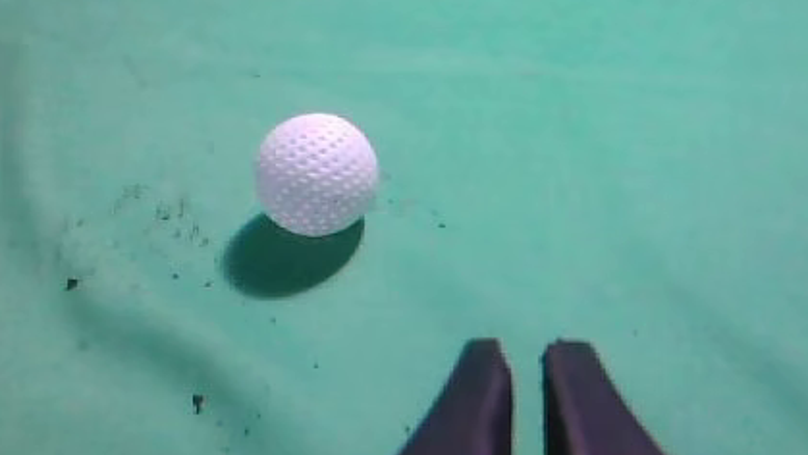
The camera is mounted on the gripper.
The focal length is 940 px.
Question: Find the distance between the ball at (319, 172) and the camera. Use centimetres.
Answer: 29.4 centimetres

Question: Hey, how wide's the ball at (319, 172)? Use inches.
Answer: 1.5 inches

